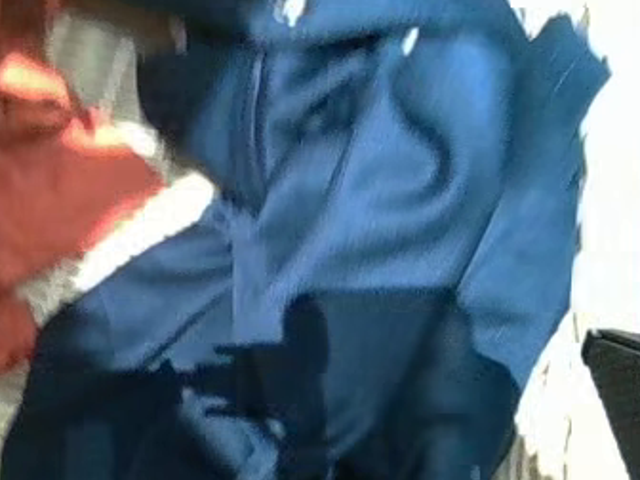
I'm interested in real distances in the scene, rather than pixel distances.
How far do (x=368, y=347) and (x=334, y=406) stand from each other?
20 millimetres

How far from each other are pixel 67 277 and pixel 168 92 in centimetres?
7.0

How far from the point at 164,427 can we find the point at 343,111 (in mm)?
112

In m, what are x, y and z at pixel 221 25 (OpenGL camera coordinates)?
(-0.031, 0.067, -0.234)

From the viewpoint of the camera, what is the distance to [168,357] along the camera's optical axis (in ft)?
0.771

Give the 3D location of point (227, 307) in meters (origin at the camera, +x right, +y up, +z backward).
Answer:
(-0.030, -0.022, -0.237)

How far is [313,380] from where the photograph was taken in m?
0.221

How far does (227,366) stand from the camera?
0.235m

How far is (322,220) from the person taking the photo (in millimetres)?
217

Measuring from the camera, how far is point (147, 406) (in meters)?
0.231

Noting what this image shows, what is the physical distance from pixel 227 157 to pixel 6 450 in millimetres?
117

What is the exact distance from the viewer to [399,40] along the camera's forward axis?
23.1 cm

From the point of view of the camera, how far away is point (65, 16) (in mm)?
245

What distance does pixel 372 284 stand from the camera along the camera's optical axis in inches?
8.62

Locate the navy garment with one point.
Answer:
(359, 261)
